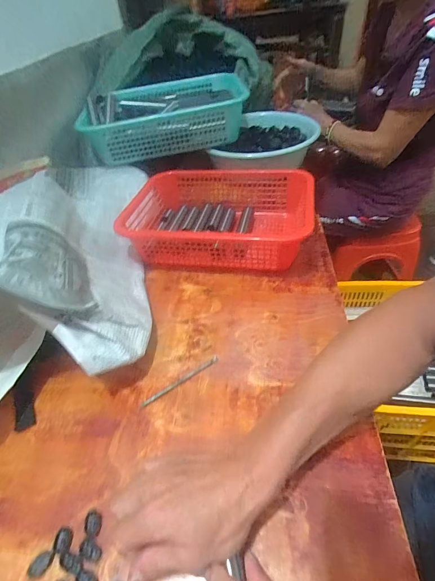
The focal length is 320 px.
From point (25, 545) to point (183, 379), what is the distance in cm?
21.8

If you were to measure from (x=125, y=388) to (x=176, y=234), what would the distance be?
0.25 meters

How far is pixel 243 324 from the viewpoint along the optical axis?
1.580 ft

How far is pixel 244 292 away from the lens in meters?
0.53

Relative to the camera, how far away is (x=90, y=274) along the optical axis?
1.511ft

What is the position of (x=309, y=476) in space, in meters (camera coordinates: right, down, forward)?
(0.093, 0.187, 0.318)

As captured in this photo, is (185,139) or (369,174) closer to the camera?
(185,139)

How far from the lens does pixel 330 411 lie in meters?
0.29

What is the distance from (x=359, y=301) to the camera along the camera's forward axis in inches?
39.38

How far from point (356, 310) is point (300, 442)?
31.61 inches

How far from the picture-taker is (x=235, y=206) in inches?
27.42

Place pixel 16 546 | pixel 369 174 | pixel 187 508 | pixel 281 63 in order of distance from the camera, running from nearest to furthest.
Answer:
pixel 187 508 < pixel 16 546 < pixel 369 174 < pixel 281 63

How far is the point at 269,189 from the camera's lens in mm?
663

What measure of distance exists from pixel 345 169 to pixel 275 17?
0.75 m

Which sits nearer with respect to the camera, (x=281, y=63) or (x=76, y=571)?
(x=76, y=571)

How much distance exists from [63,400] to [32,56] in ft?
3.80

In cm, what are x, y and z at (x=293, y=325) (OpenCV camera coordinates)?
(11.3, 5.2, 46.9)

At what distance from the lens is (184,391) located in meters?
0.40

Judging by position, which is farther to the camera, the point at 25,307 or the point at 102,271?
the point at 102,271

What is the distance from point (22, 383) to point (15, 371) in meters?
0.04

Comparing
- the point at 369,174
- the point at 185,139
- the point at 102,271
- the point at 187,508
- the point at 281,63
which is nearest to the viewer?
the point at 187,508

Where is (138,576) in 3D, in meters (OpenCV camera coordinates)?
(-0.066, 0.237, 0.262)

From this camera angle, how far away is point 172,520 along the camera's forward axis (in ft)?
0.82
